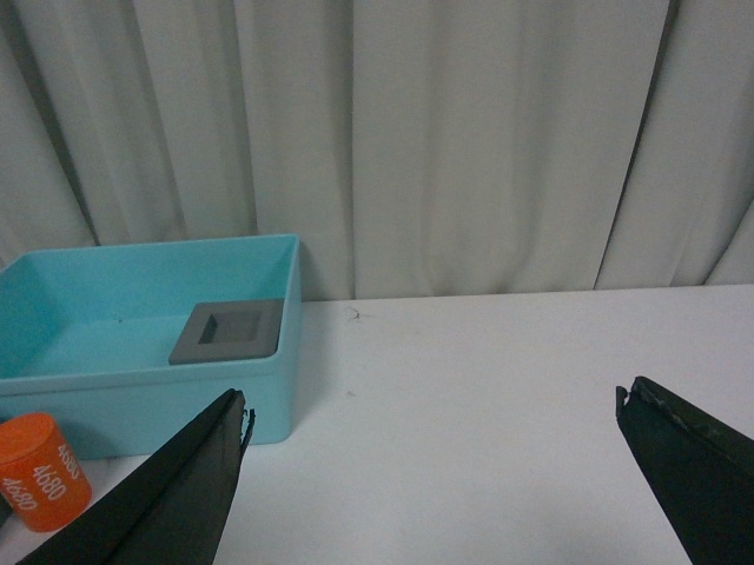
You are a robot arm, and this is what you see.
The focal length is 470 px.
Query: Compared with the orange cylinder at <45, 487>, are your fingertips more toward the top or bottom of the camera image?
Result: top
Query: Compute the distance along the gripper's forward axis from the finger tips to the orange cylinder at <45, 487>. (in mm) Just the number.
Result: 139
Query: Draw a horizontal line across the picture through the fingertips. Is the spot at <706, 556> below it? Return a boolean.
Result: true
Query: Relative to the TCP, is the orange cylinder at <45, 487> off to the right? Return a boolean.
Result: false
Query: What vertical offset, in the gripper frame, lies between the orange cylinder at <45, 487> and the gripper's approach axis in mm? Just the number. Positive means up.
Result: -220
